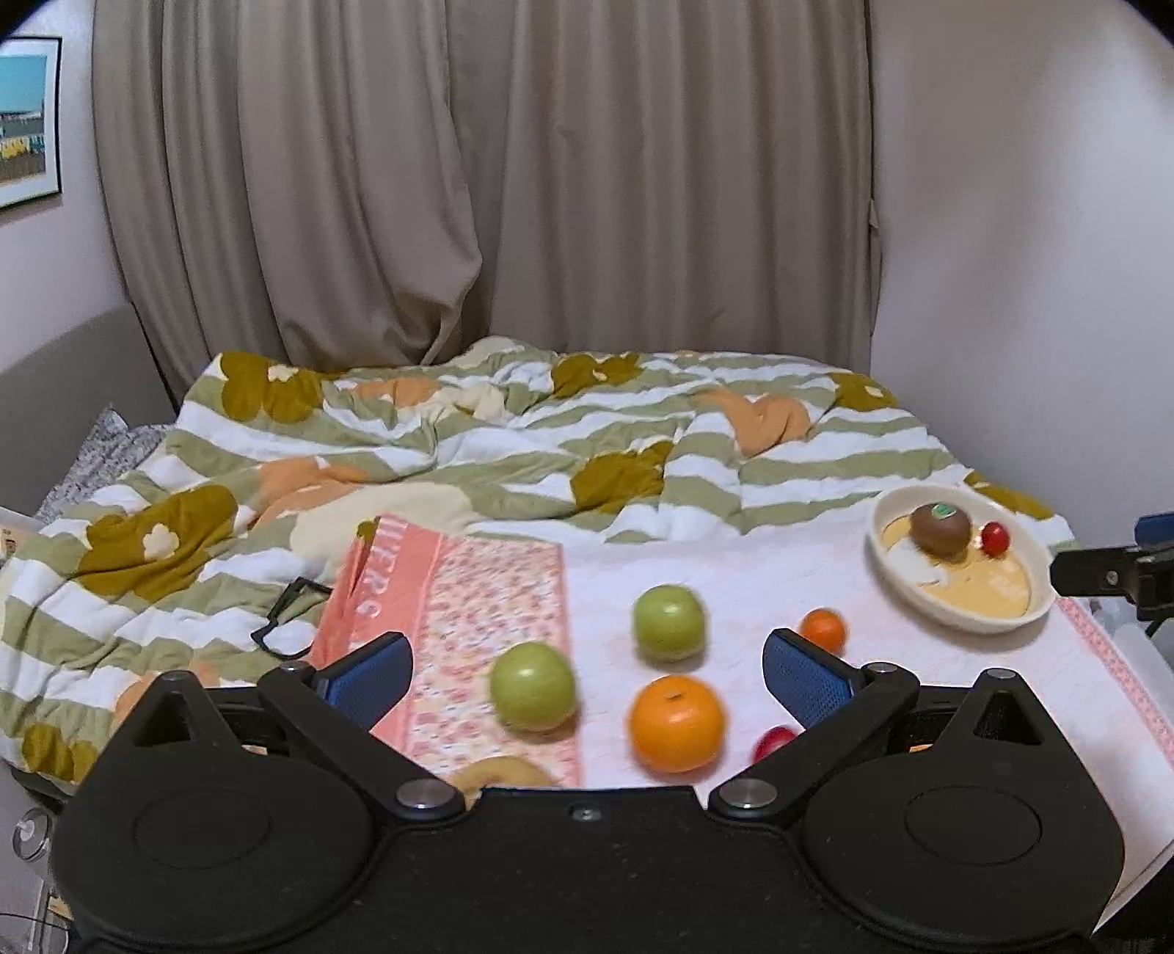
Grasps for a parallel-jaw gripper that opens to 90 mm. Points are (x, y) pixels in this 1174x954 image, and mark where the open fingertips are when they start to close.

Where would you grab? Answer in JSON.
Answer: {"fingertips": [[610, 726], [739, 744]]}

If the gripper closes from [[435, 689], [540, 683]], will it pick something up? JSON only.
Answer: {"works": false, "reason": "finger_hits_object"}

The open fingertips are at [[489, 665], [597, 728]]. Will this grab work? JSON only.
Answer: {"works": true}

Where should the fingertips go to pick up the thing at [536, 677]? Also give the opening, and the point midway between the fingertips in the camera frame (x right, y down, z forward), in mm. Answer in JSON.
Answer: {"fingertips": [[477, 707], [593, 688]], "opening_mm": 73, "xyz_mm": [-32, 116, 325]}

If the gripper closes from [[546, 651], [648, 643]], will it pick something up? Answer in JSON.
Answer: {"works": false, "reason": "finger_hits_object"}

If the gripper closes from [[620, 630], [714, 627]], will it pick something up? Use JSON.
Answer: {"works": true}

